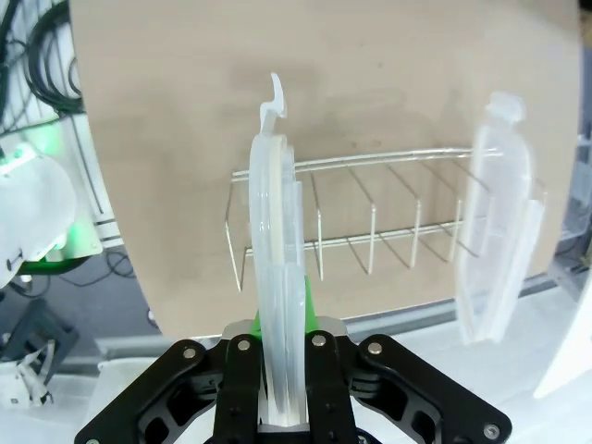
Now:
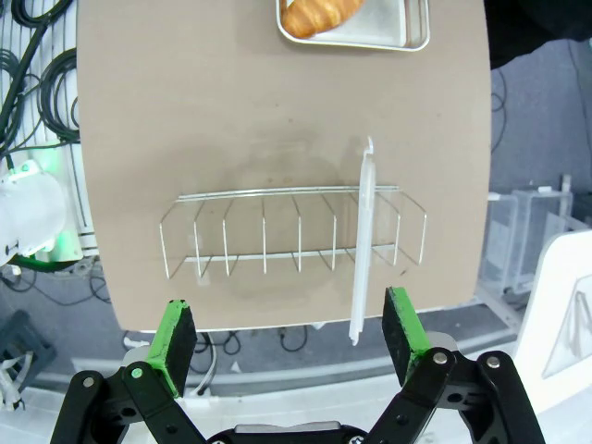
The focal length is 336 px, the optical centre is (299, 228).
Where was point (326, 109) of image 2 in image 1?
[420, 53]
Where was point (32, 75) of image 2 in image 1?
[16, 41]
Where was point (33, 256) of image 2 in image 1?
[44, 259]
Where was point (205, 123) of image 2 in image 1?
[264, 71]
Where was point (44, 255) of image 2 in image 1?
[56, 254]
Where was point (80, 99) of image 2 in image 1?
[79, 58]
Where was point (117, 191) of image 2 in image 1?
[144, 173]
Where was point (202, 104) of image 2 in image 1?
[257, 46]
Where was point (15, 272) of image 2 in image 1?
[25, 280]
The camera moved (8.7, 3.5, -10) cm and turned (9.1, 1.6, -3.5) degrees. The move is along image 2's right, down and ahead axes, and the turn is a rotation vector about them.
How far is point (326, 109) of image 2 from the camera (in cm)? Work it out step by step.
Same point in image 1: (420, 53)
Lens distortion: too large to triangulate
Depth by eye ~ 41.6 cm
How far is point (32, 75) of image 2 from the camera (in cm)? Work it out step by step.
Same point in image 1: (16, 41)
Lens distortion: too large to triangulate
Depth by eye ~ 45.8 cm
